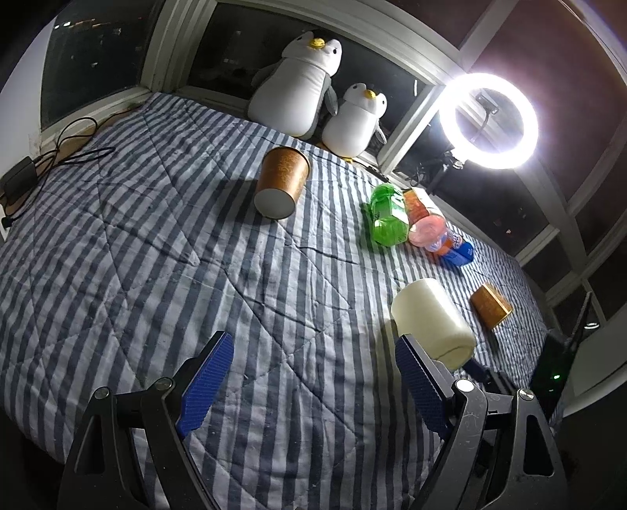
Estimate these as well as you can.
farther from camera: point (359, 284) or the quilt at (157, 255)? point (359, 284)
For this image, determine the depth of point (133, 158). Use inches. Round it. 10
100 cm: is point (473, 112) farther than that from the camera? No.
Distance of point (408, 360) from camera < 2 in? No.
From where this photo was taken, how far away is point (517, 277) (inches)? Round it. 26
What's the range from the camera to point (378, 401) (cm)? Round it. 21
